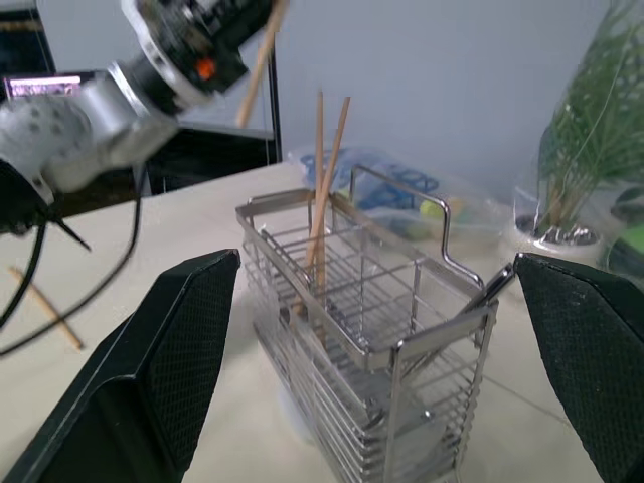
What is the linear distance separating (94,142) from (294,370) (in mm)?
217

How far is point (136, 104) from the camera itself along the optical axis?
25.8 cm

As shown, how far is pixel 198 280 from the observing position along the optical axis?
76 mm

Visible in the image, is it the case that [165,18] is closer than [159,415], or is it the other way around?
[159,415]

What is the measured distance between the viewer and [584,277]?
0.08m

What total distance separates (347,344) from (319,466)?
0.437ft

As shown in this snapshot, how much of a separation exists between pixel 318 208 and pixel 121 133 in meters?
0.16

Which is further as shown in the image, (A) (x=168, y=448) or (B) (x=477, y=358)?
(B) (x=477, y=358)

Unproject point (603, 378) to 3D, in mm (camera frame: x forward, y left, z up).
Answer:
(68, -49, -24)

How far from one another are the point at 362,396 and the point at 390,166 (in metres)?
0.47

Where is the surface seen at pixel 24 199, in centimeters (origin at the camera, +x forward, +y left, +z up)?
(24.2, 18.0, 2.5)

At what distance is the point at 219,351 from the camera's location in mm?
87

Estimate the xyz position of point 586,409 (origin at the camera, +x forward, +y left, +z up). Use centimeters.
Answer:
(7.3, -5.0, -3.1)

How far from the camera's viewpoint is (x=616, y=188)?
14.23 inches

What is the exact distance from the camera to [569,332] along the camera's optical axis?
78 millimetres

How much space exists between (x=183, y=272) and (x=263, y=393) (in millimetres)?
286

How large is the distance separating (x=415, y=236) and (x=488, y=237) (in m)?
0.10

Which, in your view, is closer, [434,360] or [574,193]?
[434,360]

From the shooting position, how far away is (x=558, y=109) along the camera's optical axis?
1.184 ft

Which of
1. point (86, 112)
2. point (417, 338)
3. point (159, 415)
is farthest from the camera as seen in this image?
point (86, 112)

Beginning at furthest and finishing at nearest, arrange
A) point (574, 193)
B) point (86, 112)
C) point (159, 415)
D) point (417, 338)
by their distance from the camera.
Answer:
point (574, 193) > point (86, 112) > point (417, 338) > point (159, 415)

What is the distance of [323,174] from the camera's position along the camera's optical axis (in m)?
0.36

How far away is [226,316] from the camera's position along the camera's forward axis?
92 mm
